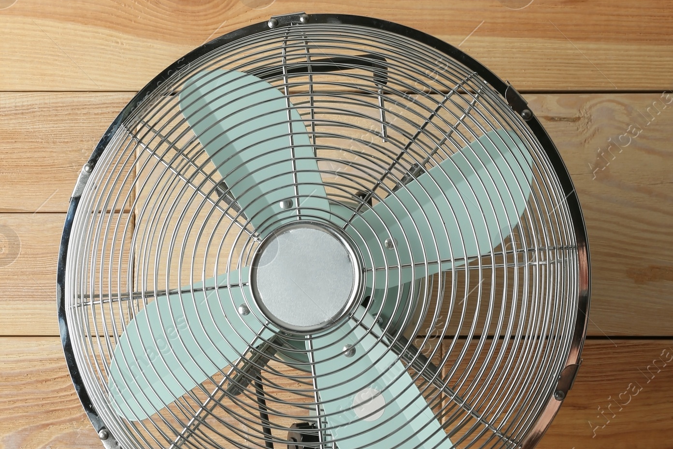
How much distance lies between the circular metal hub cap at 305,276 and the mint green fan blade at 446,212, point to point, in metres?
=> approx. 0.106 m
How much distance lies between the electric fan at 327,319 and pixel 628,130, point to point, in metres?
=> approx. 0.344 m
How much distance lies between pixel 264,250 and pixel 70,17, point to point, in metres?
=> approx. 0.338 m
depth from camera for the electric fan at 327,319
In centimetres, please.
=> approx. 86.6 cm
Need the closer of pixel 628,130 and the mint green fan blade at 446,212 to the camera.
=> the mint green fan blade at 446,212
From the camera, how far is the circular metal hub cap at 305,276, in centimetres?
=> approx. 86.6 cm
